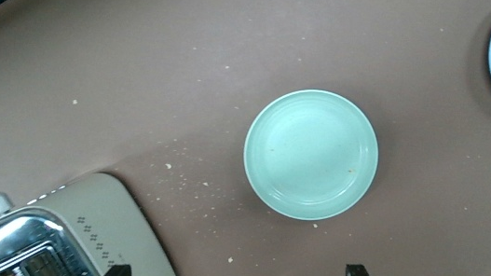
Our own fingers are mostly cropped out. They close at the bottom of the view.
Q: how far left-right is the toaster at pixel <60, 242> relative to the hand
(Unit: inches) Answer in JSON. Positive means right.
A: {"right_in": -8.7}
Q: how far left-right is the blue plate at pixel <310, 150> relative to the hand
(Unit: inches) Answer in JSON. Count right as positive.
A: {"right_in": 3.3}
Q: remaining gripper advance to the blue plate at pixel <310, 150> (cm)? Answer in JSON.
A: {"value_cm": 39.2}
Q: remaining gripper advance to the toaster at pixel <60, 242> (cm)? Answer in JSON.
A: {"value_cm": 23.6}
